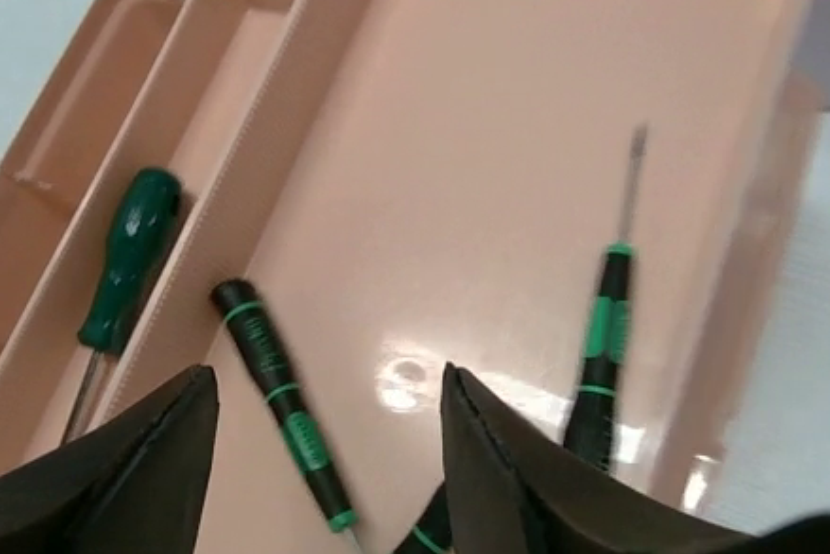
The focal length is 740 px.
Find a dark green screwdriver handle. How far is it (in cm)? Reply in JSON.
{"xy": [146, 214], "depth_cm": 37.2}
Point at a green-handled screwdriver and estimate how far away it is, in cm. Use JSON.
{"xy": [235, 297], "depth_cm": 27.4}
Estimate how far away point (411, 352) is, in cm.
25.9
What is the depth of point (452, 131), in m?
0.281
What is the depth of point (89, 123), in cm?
49.8
